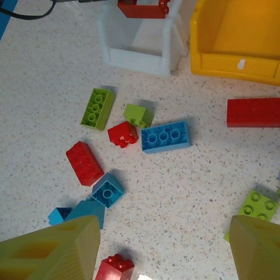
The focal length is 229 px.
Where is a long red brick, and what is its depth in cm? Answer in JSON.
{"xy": [255, 112], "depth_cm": 27.3}
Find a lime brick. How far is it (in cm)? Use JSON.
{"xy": [97, 108], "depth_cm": 36.5}
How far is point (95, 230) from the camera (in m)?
0.089
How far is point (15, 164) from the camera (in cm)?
41.3
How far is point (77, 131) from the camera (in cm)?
38.4
